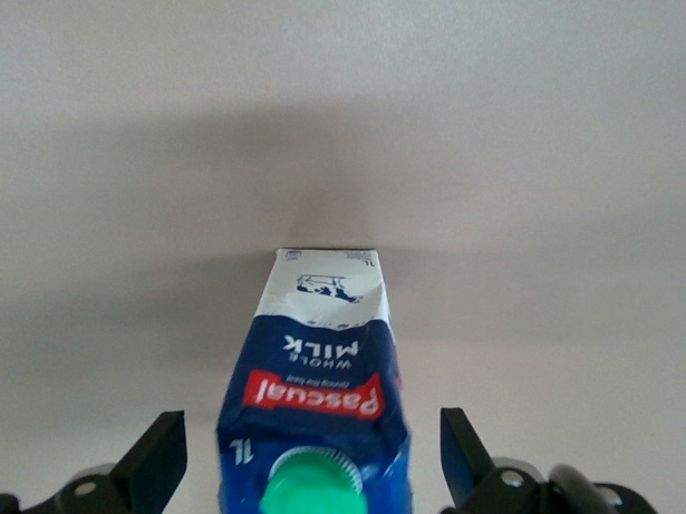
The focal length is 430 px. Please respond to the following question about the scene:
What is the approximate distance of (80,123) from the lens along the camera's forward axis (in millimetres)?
286

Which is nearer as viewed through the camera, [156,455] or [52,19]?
[156,455]

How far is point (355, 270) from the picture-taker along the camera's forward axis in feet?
0.946

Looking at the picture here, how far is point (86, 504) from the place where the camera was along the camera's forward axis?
0.097 meters

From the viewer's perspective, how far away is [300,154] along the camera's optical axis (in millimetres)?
294

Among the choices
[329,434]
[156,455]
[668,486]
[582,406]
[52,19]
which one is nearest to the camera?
[156,455]

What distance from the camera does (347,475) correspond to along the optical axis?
0.153m

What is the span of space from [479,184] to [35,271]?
338 millimetres

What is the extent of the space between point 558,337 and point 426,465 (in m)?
0.171

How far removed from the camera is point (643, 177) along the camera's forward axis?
30.0 centimetres

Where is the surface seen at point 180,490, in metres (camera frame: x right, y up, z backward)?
(-0.159, -0.227, -0.416)

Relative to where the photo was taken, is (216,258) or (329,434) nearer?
(329,434)

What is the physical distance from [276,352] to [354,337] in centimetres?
4.0

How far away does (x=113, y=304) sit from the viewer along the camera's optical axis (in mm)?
338

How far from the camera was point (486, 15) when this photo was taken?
26.2 cm

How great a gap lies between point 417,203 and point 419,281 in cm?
6.2

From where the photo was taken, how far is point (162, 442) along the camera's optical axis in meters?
0.129

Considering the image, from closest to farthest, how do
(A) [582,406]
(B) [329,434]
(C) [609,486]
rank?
(C) [609,486], (B) [329,434], (A) [582,406]

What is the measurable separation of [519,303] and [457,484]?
0.238 metres

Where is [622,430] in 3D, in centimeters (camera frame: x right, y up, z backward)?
(25.4, -15.8, -38.7)

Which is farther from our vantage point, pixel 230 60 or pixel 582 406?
pixel 582 406

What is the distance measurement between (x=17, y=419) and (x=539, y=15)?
0.521 meters

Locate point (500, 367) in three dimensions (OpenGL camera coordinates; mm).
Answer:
(132, -93, -361)
